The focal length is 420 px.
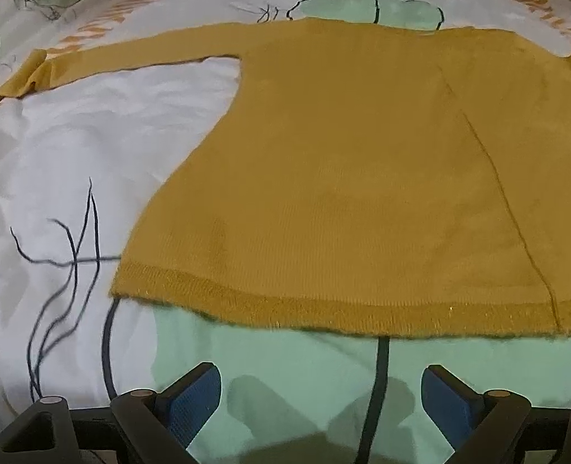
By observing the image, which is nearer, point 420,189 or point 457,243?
point 457,243

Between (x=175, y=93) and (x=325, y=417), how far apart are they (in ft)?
0.965

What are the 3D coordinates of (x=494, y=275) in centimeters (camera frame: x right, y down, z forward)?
(10.0, 1.9, 18.2)

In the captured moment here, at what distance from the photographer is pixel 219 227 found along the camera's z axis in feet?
0.690

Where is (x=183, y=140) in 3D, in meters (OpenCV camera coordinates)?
(-0.071, -0.064, 0.278)

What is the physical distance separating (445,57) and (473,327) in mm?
342

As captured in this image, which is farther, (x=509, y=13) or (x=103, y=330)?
(x=509, y=13)

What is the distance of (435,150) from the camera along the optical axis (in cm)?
26.5

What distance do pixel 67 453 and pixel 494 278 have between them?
0.186 metres

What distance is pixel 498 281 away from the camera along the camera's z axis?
17.9cm

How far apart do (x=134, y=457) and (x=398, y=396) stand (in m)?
0.109

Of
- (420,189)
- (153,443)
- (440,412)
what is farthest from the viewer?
(420,189)

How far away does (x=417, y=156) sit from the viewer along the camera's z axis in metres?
0.260

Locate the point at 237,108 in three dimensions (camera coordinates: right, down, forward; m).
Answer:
(-0.038, -0.095, 0.310)

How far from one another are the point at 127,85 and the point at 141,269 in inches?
9.92

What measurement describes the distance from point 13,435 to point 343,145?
244mm

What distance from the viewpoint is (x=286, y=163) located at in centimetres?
25.4

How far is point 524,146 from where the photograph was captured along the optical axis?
0.893ft

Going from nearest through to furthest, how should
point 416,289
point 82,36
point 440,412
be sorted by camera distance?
point 440,412 → point 416,289 → point 82,36

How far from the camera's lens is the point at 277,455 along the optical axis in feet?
0.437

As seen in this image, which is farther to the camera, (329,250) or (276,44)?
(276,44)

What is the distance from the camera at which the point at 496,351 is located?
15.6cm

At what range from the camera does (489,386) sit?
0.146 metres
